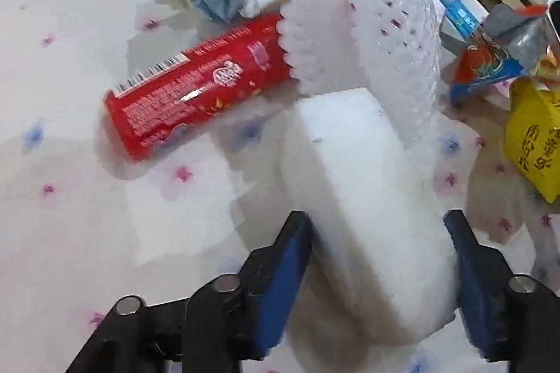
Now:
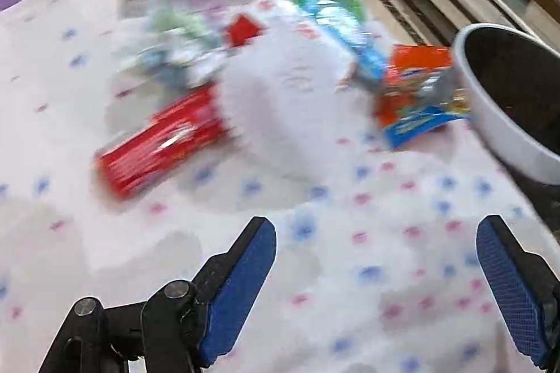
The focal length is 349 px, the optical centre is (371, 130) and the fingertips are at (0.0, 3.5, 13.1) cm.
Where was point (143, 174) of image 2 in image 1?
[166, 127]
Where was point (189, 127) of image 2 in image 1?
[234, 69]
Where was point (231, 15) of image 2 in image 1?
out of view
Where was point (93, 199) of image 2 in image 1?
[97, 158]
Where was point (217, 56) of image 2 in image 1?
out of view
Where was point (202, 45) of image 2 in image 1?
out of view
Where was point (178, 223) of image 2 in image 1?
[208, 198]
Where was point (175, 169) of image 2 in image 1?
[209, 123]
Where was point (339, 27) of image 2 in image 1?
out of view
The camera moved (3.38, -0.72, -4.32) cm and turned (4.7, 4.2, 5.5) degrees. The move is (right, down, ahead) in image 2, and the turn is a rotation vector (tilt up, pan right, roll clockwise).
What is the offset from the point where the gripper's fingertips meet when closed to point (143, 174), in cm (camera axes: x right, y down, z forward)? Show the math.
Match in image 1: (166, 127)
Lens distortion: too large to triangulate
Depth by eye ≈ 15.2 cm
Right of the camera ≈ -11.9 cm
Down from the camera ≈ 2.3 cm
Offset = (right, down, depth) - fingertips = (-11.9, 2.3, 15.2) - (0.0, 3.5, 13.1) = (-11.9, -1.2, 2.1) cm
Between the fingers? no
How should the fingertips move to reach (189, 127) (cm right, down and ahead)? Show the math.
Match in image 1: (234, 69)
Lens distortion: too large to triangulate
Depth by eye ≈ 17.2 cm
Right of the camera ≈ -9.9 cm
Down from the camera ≈ -0.2 cm
Offset = (right, down, depth) - fingertips = (-9.9, -0.2, 17.2) - (0.0, 3.5, 13.1) = (-9.9, -3.7, 4.1) cm
Between the fingers? no
